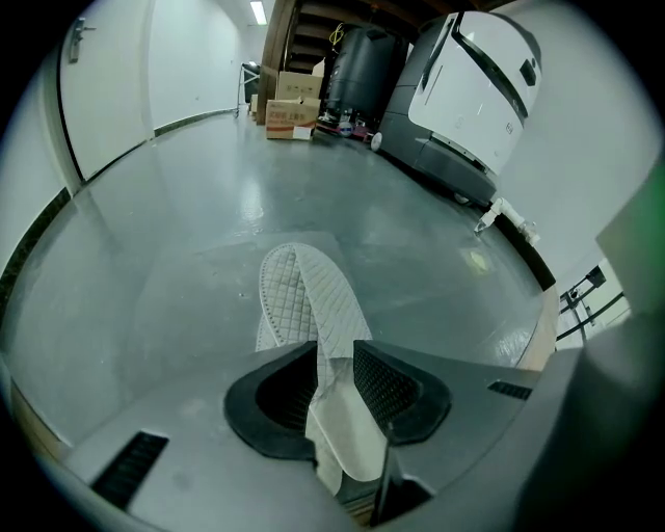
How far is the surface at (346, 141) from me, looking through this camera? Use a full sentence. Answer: The surface at (346, 141) sits 37.6 inches from the camera.
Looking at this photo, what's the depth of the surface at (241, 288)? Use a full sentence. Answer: The z-distance from the camera to the surface at (241, 288) is 7.4 inches.
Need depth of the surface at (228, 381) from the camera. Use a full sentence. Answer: From the viewpoint of this photo, the surface at (228, 381) is 4.8 inches away.
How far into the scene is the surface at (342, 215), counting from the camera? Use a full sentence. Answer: Along the camera's viewing axis, the surface at (342, 215) is 13.3 inches out.
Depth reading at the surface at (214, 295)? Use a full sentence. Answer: The depth of the surface at (214, 295) is 6.8 inches.
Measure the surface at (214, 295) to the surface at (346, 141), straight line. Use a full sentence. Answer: The segment joining the surface at (214, 295) and the surface at (346, 141) has a length of 48.8 inches.
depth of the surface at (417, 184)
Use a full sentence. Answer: The depth of the surface at (417, 184) is 25.3 inches.
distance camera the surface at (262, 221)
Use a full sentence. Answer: Seen from the camera, the surface at (262, 221) lies at a depth of 10.8 inches.
